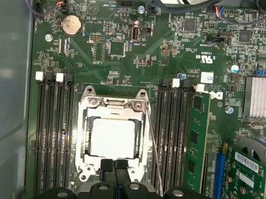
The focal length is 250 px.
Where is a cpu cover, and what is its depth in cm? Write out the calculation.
Position in the image: (113, 104)
Edge pixels: (76, 133), (152, 133)
Size in the image = 152 - 76 = 76 px
Real size ~ 7.9 cm
Depth = focal length * real size / size in the image = 250 * 7.9 / 76 = 26.0 cm
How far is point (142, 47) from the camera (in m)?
0.261
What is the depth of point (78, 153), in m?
0.263
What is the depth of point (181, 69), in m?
0.261
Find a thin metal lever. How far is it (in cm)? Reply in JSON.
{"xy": [154, 142], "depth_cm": 25.9}
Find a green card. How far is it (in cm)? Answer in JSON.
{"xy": [248, 178], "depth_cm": 21.2}
